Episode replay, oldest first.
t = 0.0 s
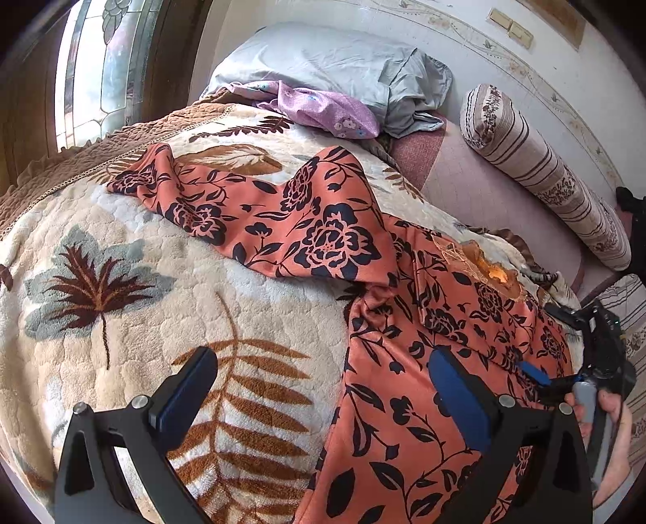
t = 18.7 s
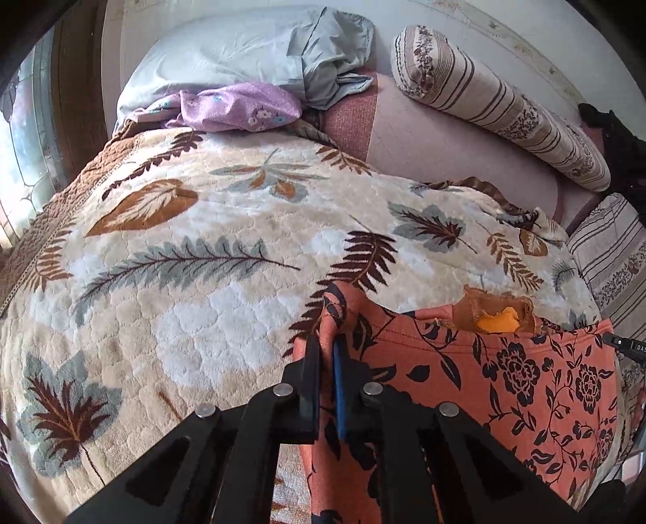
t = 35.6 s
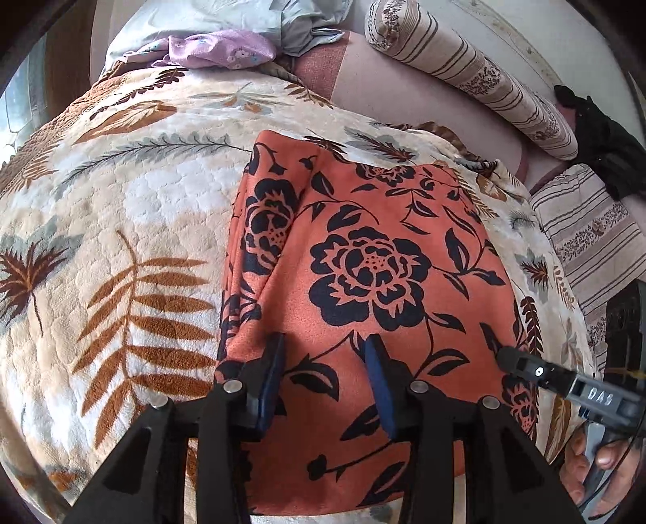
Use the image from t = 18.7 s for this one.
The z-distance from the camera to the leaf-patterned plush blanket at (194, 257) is 9.0 inches.
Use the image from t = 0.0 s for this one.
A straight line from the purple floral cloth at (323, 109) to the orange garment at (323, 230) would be 13.6 inches long.
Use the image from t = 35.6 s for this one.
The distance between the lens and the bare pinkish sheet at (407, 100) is 17.8 inches.
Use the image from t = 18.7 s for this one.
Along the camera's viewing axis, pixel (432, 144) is 17.2 inches out.
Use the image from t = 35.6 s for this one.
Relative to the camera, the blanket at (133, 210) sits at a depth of 6.3 inches.
